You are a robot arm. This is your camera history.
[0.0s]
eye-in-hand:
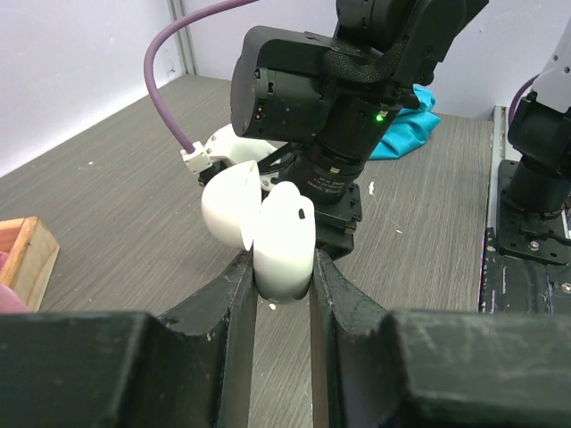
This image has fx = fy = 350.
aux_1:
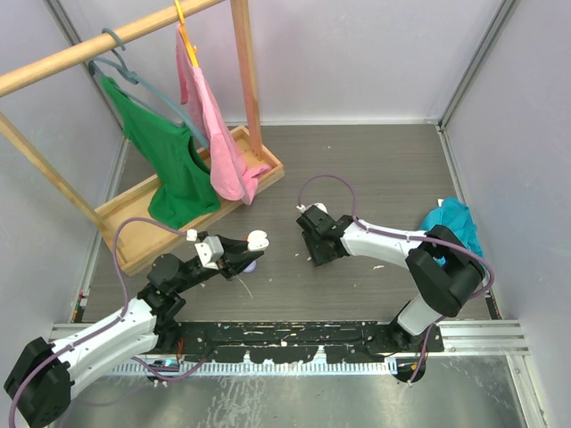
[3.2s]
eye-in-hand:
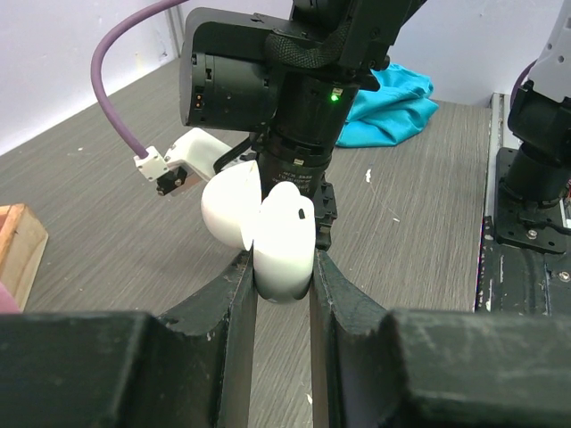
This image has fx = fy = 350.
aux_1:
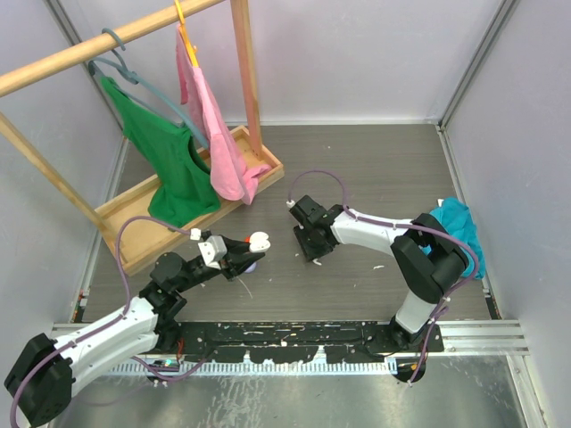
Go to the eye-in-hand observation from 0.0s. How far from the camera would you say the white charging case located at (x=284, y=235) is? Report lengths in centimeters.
11.1 centimeters
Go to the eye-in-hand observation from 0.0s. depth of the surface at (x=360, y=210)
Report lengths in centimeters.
32.6 centimeters
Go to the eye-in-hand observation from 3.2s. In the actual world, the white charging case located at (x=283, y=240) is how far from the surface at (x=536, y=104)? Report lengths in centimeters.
37.8 centimeters
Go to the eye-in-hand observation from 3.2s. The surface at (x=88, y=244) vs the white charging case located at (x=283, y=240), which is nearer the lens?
The white charging case located at (x=283, y=240)
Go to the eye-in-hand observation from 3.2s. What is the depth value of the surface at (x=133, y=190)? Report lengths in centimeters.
48.1 centimeters
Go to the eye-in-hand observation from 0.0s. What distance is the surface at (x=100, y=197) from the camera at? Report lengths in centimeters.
50.7 centimeters
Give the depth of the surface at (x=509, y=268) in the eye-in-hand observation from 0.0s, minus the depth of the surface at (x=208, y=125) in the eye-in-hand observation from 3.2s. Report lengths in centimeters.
16.3 centimeters
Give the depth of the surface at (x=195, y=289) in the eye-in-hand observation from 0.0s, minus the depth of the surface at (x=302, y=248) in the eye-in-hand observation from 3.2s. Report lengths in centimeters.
27.0 centimeters
